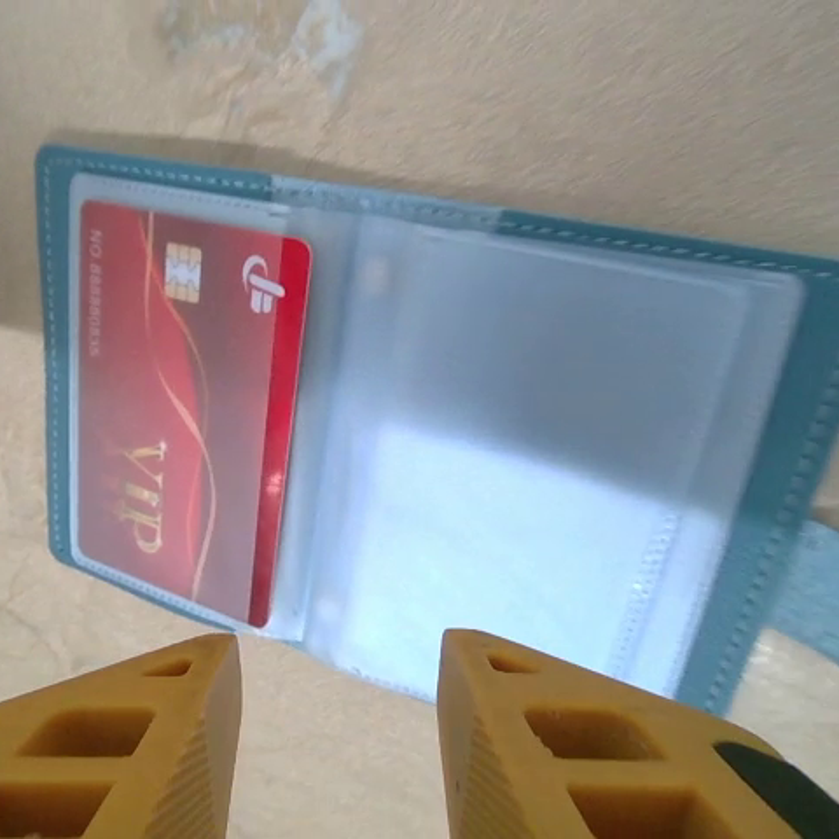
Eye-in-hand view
Along its longest axis, the card holder @ (568,423) measures 158 mm.
By my estimate, the red credit card @ (191,305) is 139 mm from the camera.
